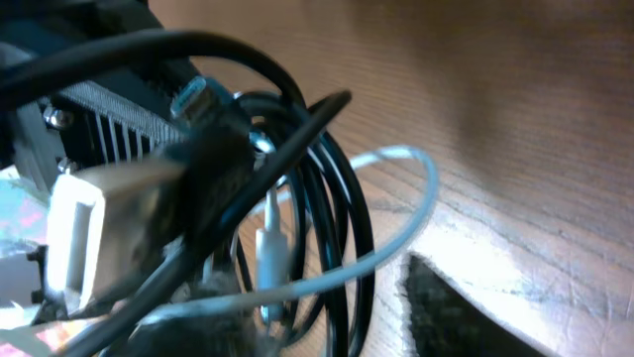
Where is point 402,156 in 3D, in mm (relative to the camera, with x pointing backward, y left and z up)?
(-218, -60, 14)

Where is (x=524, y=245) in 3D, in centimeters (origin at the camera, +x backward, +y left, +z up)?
(-17.0, -11.2, -3.6)

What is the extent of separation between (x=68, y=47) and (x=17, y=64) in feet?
0.05

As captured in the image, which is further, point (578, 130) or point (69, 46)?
point (578, 130)

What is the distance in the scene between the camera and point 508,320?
0.18m

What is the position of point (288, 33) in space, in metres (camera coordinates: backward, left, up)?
(-0.293, 0.023, 0.131)

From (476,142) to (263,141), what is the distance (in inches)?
5.26

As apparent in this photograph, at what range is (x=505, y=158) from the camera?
17.5 centimetres

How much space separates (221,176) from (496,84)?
0.16 metres

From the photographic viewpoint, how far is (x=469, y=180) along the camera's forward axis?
0.19m

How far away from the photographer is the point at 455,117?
0.19m

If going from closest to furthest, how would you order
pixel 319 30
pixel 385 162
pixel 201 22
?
pixel 385 162 → pixel 319 30 → pixel 201 22

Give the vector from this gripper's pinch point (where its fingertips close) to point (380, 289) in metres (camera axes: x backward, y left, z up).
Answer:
(-0.138, -0.049, -0.046)

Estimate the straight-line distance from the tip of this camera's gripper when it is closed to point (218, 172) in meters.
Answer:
0.05

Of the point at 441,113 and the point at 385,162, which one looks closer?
the point at 441,113

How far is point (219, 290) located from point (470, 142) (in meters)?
0.16

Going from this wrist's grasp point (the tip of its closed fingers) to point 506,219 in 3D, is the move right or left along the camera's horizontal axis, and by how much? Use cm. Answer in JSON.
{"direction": "right", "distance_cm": 10.6}

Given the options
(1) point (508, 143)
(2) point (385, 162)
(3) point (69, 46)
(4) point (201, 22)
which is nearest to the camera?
(3) point (69, 46)

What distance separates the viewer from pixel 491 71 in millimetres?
178

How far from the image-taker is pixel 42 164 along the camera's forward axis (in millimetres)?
106

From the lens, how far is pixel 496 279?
0.18 metres

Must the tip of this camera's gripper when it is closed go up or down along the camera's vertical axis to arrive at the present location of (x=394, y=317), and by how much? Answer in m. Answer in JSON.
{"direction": "down", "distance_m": 0.064}

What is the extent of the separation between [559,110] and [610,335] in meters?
0.11

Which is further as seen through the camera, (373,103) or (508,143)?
(373,103)

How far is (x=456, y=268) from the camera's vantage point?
195 millimetres

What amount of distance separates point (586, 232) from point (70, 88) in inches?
8.49

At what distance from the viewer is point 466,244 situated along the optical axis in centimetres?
19.1
